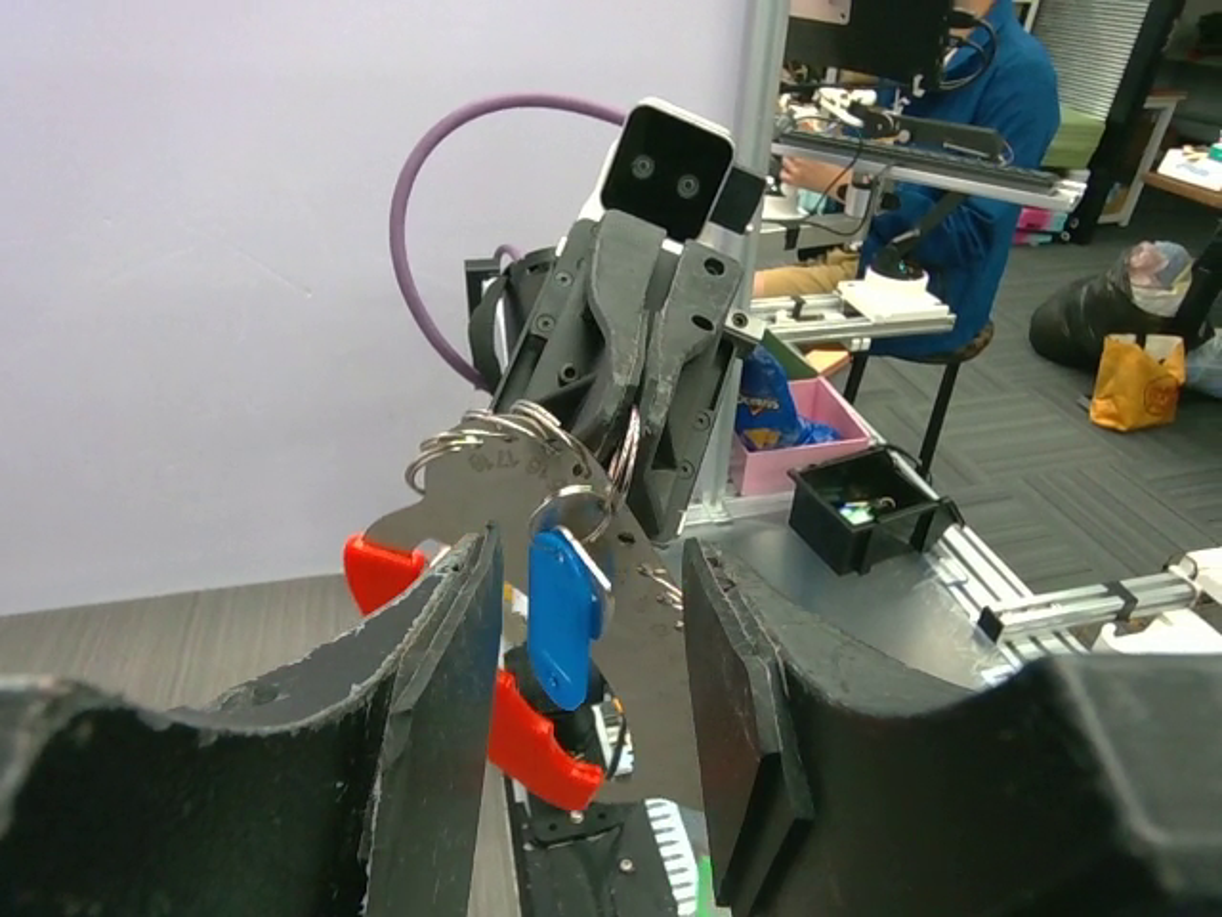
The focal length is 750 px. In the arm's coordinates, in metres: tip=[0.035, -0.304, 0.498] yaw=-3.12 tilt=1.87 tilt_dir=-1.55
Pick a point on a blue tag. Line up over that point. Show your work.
Blue tag: pixel (566, 606)
Going straight down, the gripper lands at: (596, 606)
Gap right in the picture ~ -0.006 m
Gap up in the picture ~ 0.001 m
Picture right, in the arm's axes = (cos(yaw), sin(yaw)) = (cos(-3.12), sin(-3.12)) = (-1.000, -0.022)
Picture up, in the arm's axes = (-sin(yaw), cos(yaw)) = (0.022, -1.000)
Move = gap right * picture right + gap up * picture up = -0.006 * (-1.000, -0.022) + 0.001 * (0.022, -1.000) = (0.006, -0.001) m
Target = tip + move = (0.035, -0.304) + (0.006, -0.001) = (0.041, -0.305) m
Length of the move = sqrt(0.006**2 + (-0.001)**2) = 0.006 m
Already lined up (within 0.02 m)? 0.006 < 0.02, so yes
